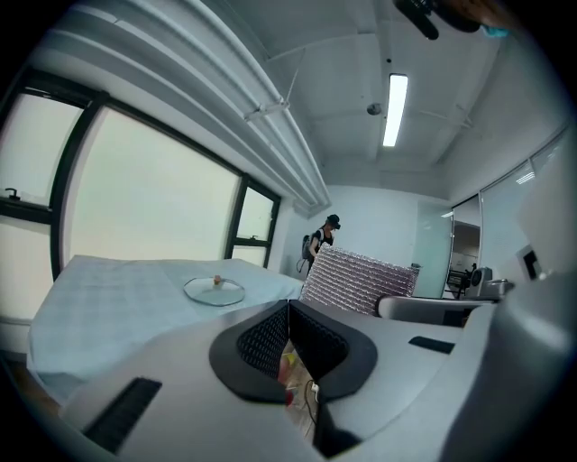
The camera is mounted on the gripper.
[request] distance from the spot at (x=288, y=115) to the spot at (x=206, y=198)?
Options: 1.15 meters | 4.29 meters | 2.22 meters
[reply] 1.15 meters
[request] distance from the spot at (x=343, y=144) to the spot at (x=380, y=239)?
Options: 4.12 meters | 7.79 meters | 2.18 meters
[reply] 2.18 meters
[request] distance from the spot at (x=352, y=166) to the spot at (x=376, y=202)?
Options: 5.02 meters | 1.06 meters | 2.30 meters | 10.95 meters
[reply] 1.06 meters
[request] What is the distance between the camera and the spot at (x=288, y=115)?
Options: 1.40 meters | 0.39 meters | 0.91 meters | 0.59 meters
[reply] 0.91 meters
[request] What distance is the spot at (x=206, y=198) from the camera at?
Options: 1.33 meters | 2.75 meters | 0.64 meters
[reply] 1.33 meters
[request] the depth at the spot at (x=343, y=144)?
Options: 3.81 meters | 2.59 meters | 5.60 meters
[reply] 2.59 meters
